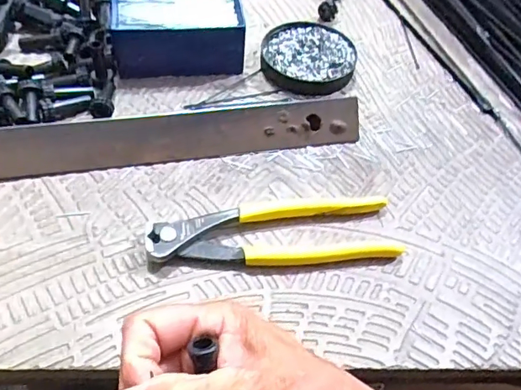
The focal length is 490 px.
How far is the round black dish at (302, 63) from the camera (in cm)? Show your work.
Edges: (260, 58), (357, 58)
Actual span across the view: about 8.9 cm
Span in the image = 357 - 260 = 97 px
Distance = focal length * actual span / span in the image = 490 * 8.9 / 97 = 45.0 cm
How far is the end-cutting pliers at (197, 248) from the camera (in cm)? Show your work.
Edges: (154, 262), (402, 244)
Actual span across the view: about 16.8 cm
Span in the image = sqrt((402 - 154)^2 + (262 - 244)^2) = 249 px
Distance = focal length * actual span / span in the image = 490 * 16.8 / 249 = 33.1 cm
